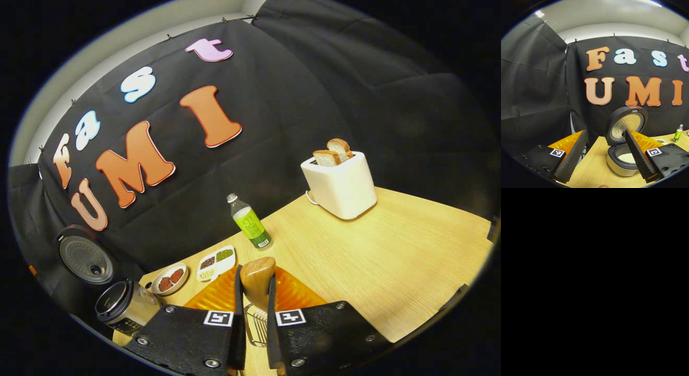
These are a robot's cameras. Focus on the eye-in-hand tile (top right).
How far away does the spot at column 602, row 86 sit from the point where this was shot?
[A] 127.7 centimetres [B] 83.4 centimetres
B
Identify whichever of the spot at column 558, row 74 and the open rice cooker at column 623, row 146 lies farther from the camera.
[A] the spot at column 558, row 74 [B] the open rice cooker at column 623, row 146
A
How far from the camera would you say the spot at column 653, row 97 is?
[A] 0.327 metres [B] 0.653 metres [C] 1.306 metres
B
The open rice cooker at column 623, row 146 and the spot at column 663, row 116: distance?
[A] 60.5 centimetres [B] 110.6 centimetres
A
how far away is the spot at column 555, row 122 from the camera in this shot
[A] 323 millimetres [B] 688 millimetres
B
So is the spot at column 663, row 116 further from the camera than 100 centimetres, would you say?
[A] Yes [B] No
B
